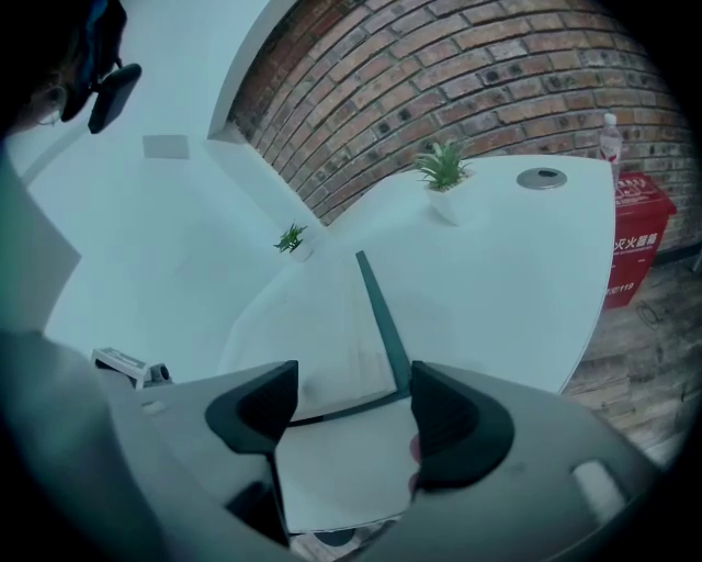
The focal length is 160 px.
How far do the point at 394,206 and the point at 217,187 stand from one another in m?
0.82

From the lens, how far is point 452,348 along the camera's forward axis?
0.311 feet

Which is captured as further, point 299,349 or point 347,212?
point 347,212

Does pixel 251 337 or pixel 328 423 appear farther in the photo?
pixel 251 337

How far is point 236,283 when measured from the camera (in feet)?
2.17

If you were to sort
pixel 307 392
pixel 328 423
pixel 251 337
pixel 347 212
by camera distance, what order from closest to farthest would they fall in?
pixel 328 423, pixel 307 392, pixel 251 337, pixel 347 212

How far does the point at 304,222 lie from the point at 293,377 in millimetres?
819

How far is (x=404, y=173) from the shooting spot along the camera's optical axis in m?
0.44

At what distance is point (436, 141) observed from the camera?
1.275 ft

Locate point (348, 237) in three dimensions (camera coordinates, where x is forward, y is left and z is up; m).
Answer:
(0.345, 0.004, 0.093)

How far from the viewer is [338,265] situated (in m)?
0.28

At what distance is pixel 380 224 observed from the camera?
0.29m

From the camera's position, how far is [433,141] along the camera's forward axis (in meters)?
0.39

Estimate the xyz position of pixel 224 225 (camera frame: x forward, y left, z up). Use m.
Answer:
(0.643, 0.587, 0.259)

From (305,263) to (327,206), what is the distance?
0.47 metres

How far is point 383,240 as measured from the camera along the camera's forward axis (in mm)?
244

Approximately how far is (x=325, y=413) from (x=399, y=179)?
0.54 metres

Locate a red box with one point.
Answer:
(637, 237)
